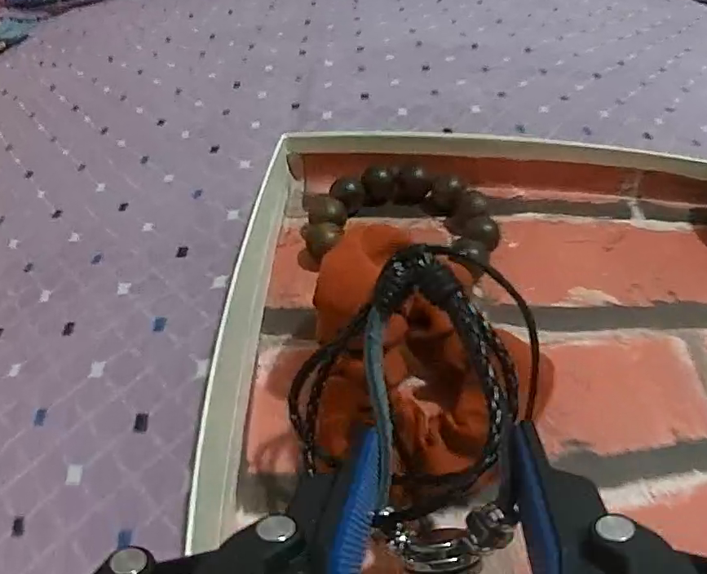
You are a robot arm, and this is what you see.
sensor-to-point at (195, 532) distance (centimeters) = 12.7
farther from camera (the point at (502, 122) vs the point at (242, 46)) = point at (242, 46)
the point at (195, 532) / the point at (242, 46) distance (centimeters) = 45.5
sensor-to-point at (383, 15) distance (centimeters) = 50.4
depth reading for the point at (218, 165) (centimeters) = 31.0
